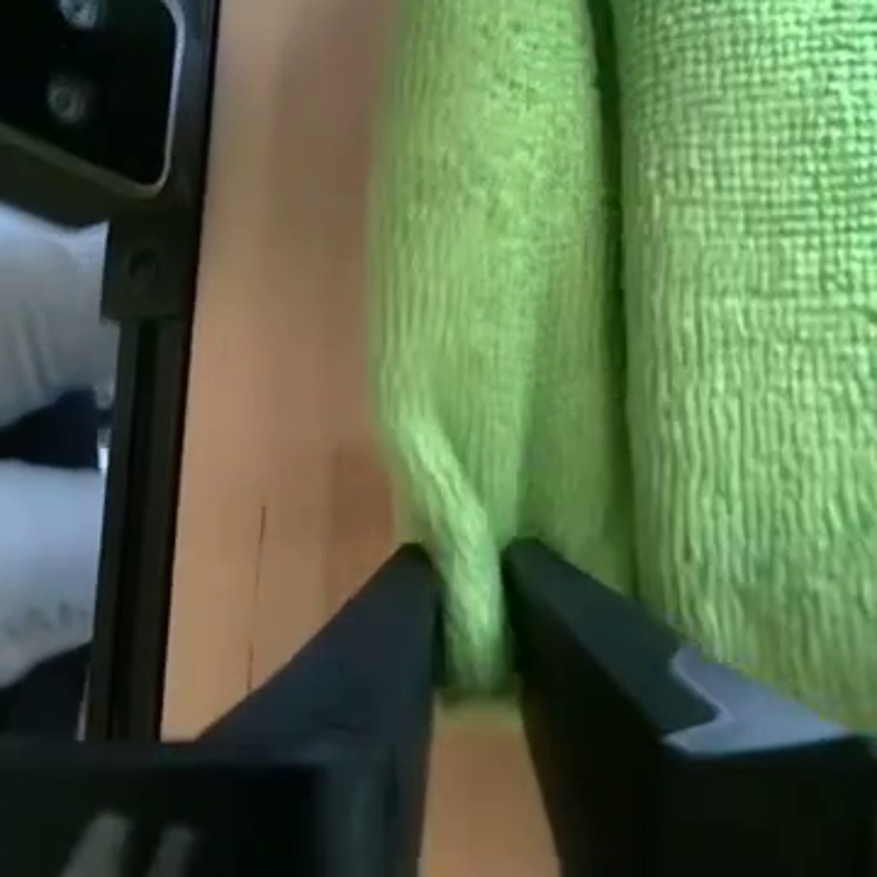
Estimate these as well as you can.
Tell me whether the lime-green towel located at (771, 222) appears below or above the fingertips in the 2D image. above
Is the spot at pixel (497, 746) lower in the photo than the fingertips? yes
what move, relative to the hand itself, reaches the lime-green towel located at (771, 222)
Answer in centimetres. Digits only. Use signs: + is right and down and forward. [3.7, -4.7, 0.7]
